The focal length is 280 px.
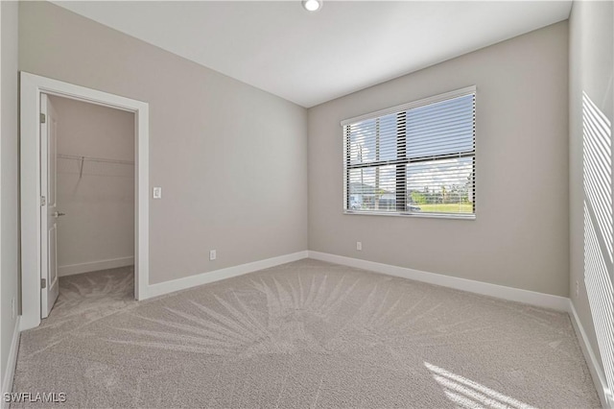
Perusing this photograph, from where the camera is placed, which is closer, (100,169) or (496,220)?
(496,220)

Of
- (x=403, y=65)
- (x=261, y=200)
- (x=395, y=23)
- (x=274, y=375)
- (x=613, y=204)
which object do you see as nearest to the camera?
(x=613, y=204)

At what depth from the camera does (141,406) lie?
1.41 metres

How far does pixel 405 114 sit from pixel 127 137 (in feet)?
14.0

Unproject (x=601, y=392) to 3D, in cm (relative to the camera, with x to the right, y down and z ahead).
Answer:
(153, 98, 144)

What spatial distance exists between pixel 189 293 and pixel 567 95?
166 inches

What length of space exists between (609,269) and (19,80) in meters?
4.08

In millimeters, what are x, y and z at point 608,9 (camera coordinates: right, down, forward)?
(1533, -992, 1404)

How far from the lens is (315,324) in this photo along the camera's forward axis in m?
2.34

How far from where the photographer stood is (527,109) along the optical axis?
2.72 m

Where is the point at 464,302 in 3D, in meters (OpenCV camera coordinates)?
(1.59, 0.99, 2.78)

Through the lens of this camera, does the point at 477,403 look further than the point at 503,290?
No

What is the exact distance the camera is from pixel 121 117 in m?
4.38

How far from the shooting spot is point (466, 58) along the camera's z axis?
10.2ft

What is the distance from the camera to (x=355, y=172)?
429cm

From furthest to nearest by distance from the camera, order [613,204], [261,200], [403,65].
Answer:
[261,200], [403,65], [613,204]

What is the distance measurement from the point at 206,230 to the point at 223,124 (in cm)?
140

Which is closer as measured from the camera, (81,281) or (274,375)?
(274,375)

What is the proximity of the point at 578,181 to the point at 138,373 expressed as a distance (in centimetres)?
336

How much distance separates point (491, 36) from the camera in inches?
109

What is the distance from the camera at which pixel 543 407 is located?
1403 millimetres

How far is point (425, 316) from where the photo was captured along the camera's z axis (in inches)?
98.0

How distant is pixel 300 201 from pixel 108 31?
321 centimetres
